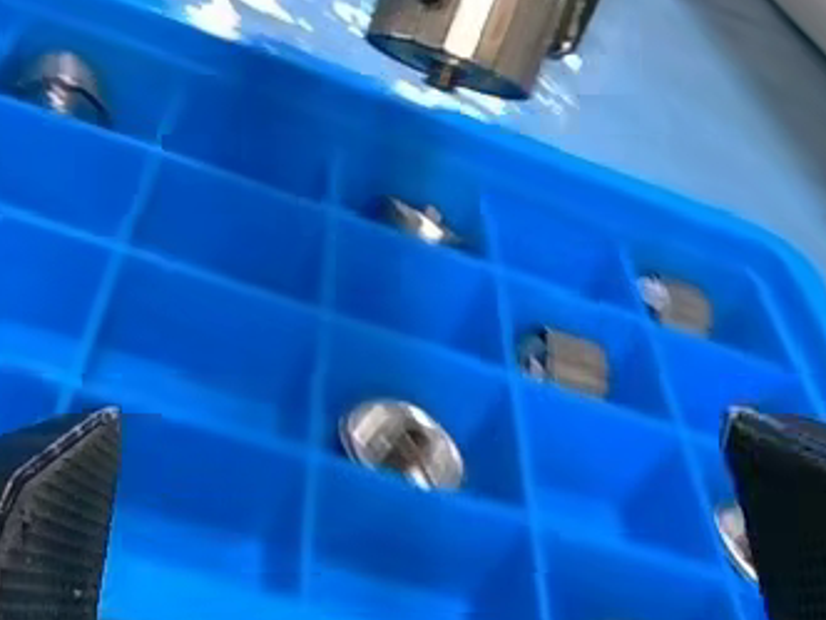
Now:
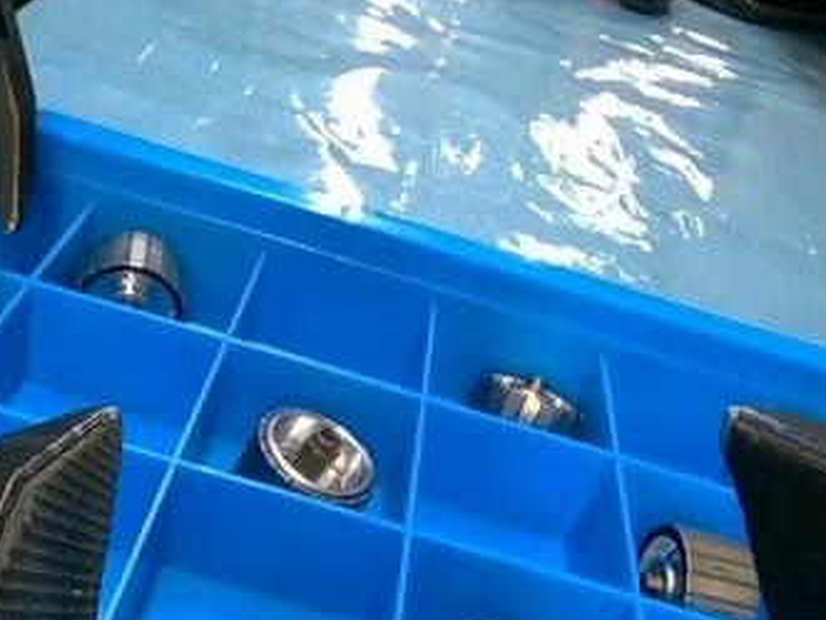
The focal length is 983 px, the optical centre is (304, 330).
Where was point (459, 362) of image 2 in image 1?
[360, 184]
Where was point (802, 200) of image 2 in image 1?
[656, 78]
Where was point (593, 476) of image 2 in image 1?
[475, 282]
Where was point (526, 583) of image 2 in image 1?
[425, 358]
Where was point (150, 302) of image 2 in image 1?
[79, 113]
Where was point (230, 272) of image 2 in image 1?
[152, 93]
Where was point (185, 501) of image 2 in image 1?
[127, 282]
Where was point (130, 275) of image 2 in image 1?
[57, 87]
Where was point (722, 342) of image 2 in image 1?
[589, 177]
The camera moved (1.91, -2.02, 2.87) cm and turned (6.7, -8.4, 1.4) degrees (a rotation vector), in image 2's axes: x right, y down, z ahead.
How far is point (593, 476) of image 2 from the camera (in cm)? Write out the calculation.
Match in image 1: (475, 282)
Lens distortion: small
Corrected for the turn = (475, 282) rotated by (-6.7, 8.4, -1.4) degrees = (629, 392)
Parallax in y = 392 - 476 = -84 px
Pixels from centre = 392 - 330 = 62 px
Depth = (focal length · move down - pixels from centre · move ahead) / parallax = (983 · (-2.02) - 62 · 2.87) / (-84) = (-1985.66 - 177.94) / (-84) = -2163.6 / (-84) = 25.8 cm
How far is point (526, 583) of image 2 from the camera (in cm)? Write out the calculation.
Match in image 1: (425, 358)
Lens distortion: small
Corrected for the turn = (425, 358) rotated by (-6.7, 8.4, -1.4) degrees = (579, 472)
Parallax in y = 472 - 583 = -111 px
Pixels from centre = 472 - 330 = 142 px
Depth = (focal length · move down - pixels from centre · move ahead) / parallax = (983 · (-2.02) - 142 · 2.87) / (-111) = (-1985.66 - 407.54) / (-111) = -2393.2 / (-111) = 21.6 cm
